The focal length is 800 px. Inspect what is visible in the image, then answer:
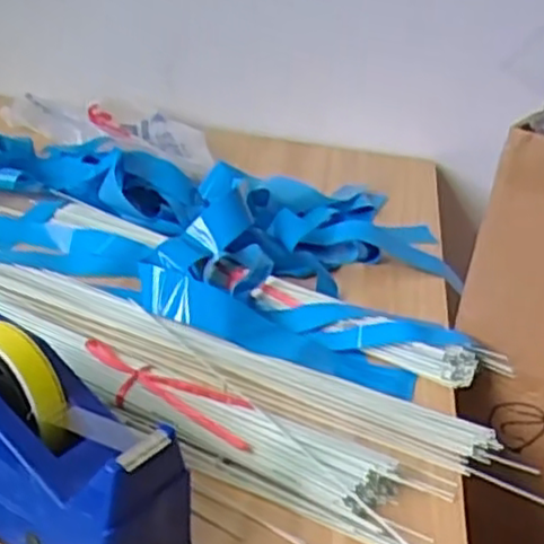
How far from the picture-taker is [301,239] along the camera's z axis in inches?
33.07

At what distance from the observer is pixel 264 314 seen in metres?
0.68

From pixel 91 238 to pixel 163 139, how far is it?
12.36 inches

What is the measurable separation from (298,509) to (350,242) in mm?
381

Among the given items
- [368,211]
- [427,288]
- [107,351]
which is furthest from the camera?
[368,211]

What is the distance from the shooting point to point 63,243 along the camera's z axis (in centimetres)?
76.7

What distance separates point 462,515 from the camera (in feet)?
1.67

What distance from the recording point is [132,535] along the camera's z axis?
15.71 inches

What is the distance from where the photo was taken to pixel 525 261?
0.63m

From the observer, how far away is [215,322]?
65.8cm

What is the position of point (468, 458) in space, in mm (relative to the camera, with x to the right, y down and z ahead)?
(138, 131, 562)

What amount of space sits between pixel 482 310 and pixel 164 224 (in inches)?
13.17

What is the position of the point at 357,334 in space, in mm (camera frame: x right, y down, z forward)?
(71, 52, 670)

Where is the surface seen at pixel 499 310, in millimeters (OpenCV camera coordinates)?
(185, 32, 660)

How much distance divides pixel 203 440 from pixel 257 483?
1.91 inches

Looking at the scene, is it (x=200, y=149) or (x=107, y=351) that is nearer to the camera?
(x=107, y=351)

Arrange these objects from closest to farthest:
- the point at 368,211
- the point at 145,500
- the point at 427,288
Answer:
the point at 145,500
the point at 427,288
the point at 368,211

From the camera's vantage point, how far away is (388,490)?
1.700 feet

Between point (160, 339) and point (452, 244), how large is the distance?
61.5 centimetres

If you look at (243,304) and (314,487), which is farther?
(243,304)

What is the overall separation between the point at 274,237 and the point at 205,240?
98 millimetres

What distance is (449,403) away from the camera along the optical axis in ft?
2.11

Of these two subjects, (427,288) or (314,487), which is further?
(427,288)
